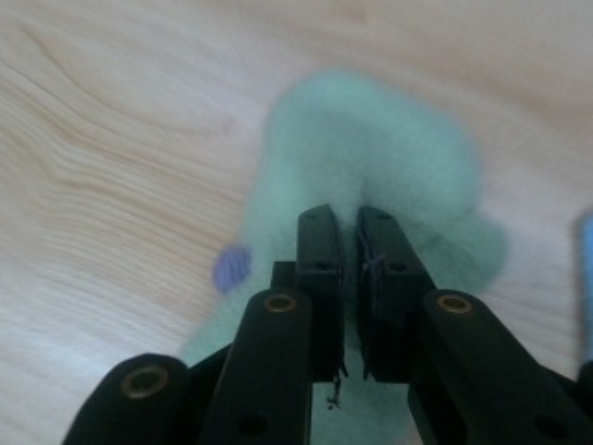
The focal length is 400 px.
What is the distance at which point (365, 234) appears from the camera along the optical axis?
0.310 ft

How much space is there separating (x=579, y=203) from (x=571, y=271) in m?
0.02

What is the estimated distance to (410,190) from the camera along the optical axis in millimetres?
120

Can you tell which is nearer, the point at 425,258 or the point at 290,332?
the point at 290,332

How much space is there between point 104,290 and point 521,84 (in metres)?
0.16

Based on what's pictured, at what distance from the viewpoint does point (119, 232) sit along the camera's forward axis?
14.2 cm

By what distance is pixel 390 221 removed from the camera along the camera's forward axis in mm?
98

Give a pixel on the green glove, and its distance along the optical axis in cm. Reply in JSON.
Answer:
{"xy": [375, 158], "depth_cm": 12.2}

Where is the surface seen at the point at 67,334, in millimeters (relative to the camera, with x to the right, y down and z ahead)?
(-77, 38, 136)

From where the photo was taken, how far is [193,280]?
0.14 metres

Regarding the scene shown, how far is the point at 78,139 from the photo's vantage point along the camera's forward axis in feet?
0.49

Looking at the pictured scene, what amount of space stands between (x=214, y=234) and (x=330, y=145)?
0.164 ft

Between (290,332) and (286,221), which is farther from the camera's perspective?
(286,221)

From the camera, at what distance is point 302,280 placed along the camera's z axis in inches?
3.03

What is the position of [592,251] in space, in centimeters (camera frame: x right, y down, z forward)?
(9.5, 0.9, 12.7)

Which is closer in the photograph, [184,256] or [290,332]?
[290,332]

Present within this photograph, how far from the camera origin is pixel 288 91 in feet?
0.49

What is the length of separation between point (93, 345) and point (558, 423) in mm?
133
